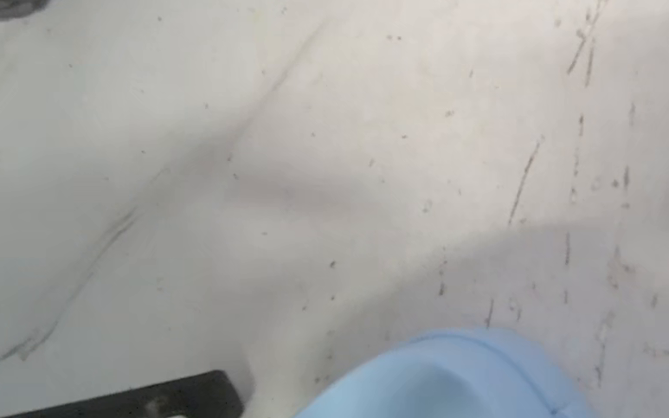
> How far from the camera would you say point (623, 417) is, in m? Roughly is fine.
about 0.12 metres
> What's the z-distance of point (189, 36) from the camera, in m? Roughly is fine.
about 0.23 metres
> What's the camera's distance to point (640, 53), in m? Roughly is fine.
about 0.12 metres
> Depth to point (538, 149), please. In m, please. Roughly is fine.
about 0.14 metres
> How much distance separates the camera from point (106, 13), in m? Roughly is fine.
about 0.26 metres
